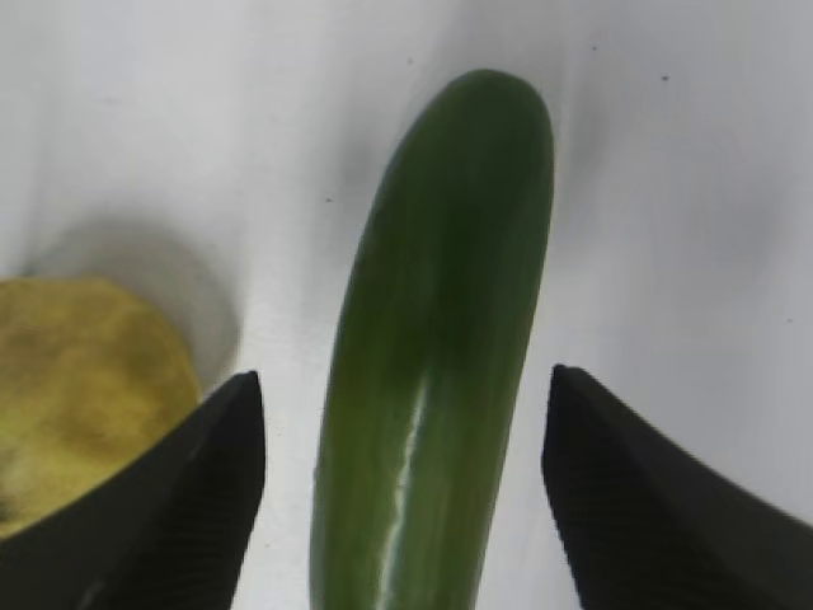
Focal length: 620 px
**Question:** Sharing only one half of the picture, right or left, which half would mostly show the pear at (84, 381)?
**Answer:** left

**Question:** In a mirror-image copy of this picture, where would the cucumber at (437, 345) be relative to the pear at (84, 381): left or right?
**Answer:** left

